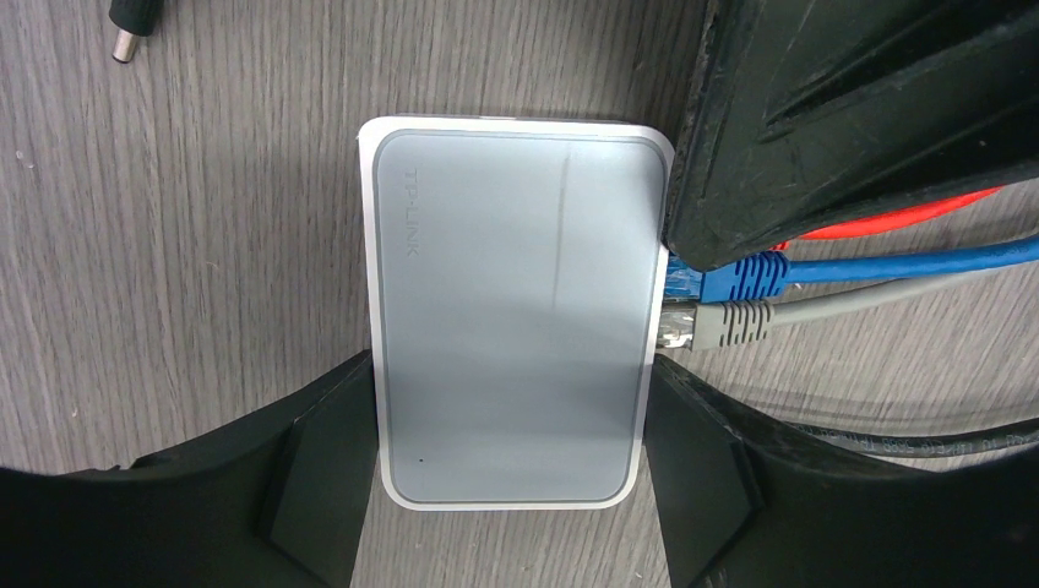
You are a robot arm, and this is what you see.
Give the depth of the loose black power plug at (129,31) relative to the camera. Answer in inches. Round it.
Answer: 4 inches
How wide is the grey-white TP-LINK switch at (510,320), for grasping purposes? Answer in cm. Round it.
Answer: 7 centimeters
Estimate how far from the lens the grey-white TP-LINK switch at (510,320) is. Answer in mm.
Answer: 125 millimeters
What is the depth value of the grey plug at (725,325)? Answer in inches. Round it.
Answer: 5 inches
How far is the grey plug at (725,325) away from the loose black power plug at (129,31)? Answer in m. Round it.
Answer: 0.15 meters
